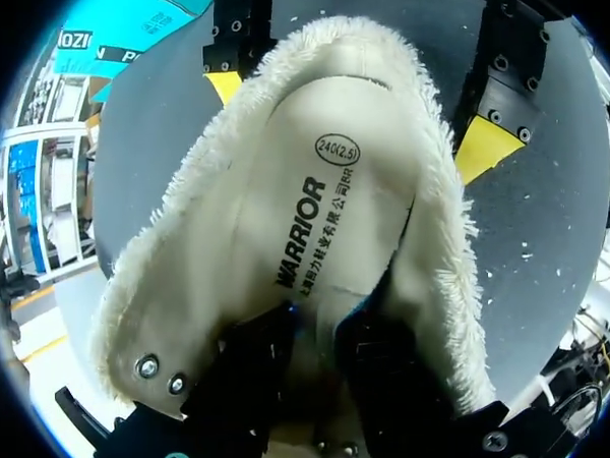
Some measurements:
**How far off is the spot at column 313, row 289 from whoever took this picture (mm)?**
96

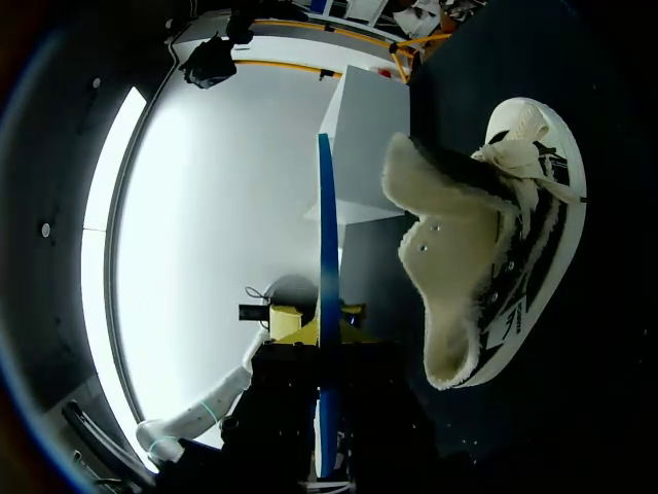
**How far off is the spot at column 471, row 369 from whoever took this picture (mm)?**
112

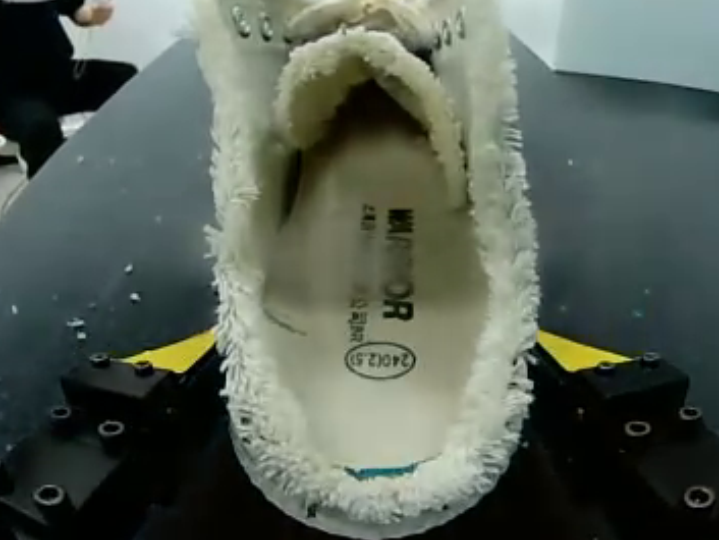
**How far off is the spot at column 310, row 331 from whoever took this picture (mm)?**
114

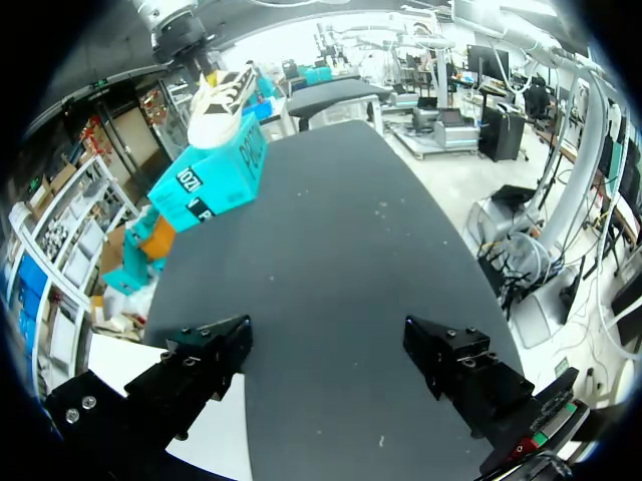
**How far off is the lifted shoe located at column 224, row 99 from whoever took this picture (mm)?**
267

